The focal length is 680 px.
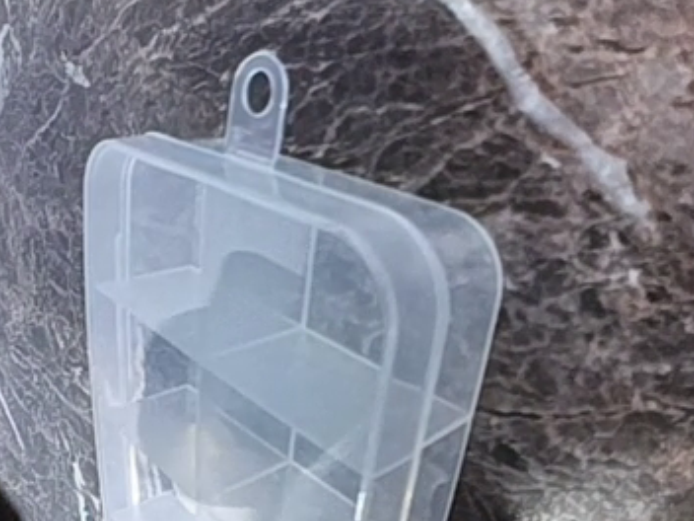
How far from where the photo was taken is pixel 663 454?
0.066 meters

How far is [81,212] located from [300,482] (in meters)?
0.089

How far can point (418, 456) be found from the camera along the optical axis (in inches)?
3.31

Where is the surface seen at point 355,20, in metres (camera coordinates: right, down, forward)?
(0.001, -0.032, 0.087)

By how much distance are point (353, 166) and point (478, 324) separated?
1.10 inches

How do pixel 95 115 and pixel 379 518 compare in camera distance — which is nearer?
pixel 379 518

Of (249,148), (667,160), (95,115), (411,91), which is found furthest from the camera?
(95,115)

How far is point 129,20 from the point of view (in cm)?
12.7

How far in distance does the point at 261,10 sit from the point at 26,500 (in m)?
0.238

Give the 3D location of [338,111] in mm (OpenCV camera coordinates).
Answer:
(-1, -20, 92)

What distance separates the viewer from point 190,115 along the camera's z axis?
0.381 feet

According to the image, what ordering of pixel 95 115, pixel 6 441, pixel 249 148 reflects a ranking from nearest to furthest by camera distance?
pixel 249 148 < pixel 95 115 < pixel 6 441

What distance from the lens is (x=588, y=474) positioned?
73 mm

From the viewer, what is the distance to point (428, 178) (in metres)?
0.083

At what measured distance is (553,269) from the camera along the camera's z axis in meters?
0.073

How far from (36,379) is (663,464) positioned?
0.193 metres

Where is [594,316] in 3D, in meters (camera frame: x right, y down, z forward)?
(0.027, 0.006, 0.070)

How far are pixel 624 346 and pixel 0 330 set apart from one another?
0.221 m

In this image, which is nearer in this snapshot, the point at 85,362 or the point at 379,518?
the point at 379,518

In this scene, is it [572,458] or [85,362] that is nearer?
[572,458]

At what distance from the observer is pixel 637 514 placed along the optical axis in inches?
2.71

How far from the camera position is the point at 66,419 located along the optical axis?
0.189 meters
